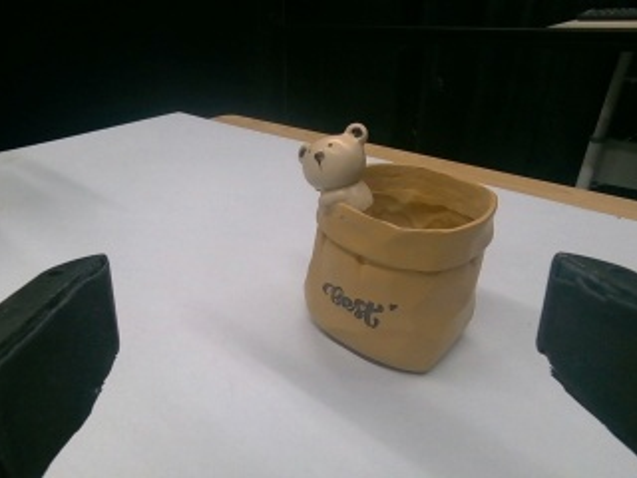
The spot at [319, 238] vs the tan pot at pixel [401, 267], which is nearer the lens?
The tan pot at pixel [401, 267]

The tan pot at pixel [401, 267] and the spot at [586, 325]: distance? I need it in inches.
About 3.8 in

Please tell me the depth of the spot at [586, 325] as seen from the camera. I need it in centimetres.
About 8.0 cm

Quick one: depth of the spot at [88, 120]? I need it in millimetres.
About 937 mm

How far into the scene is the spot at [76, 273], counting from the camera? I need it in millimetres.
About 74 mm

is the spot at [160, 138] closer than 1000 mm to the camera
Yes

